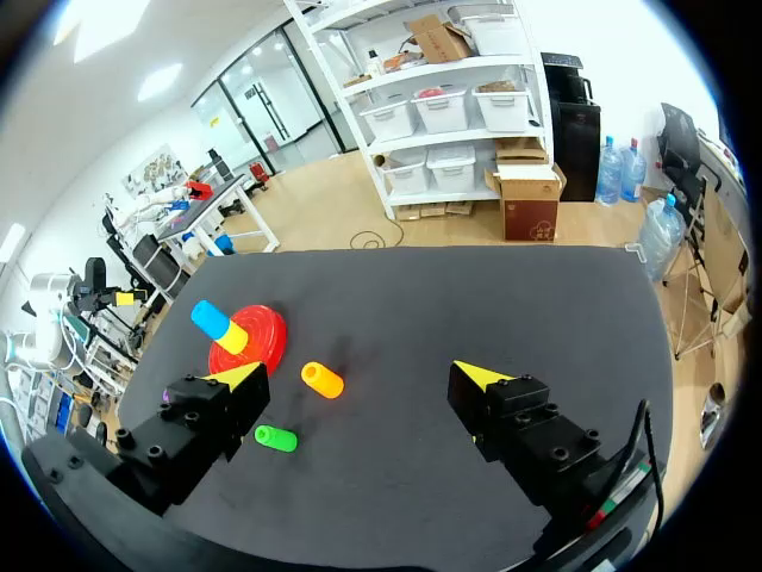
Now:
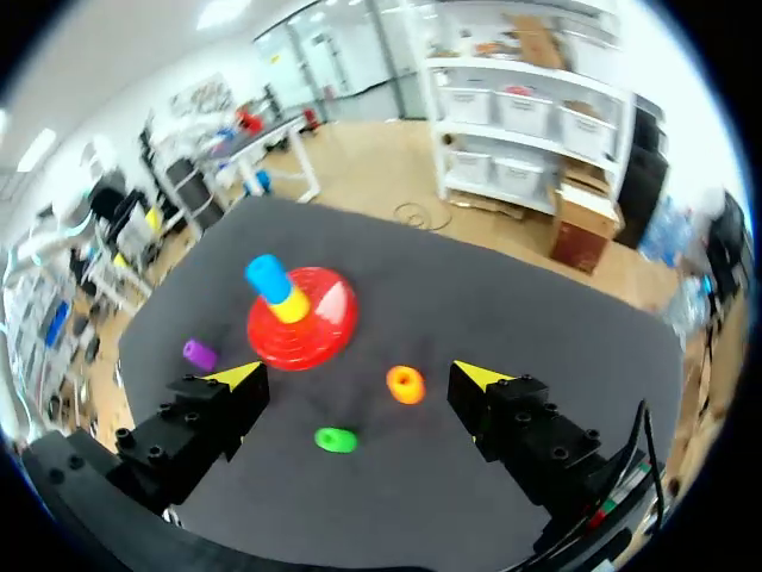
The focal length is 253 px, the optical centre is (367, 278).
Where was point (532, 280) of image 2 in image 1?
[441, 259]
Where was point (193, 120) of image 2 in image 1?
[149, 197]
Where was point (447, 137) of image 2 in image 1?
[380, 158]
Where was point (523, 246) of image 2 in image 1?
[477, 237]
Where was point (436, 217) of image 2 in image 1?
[389, 237]
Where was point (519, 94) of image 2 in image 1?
[433, 96]
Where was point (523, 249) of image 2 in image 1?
[477, 240]
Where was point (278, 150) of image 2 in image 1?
[235, 212]
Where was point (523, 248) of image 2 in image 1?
[477, 239]
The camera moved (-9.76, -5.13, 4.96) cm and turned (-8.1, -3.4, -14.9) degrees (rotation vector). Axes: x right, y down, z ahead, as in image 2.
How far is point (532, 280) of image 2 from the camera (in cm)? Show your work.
In image 1: (441, 259)
Lens distortion: too large to triangulate
Estimated depth: about 31.3 cm
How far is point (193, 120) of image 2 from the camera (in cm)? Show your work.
In image 1: (149, 197)
Lens distortion: too large to triangulate
Estimated depth: about 82.5 cm
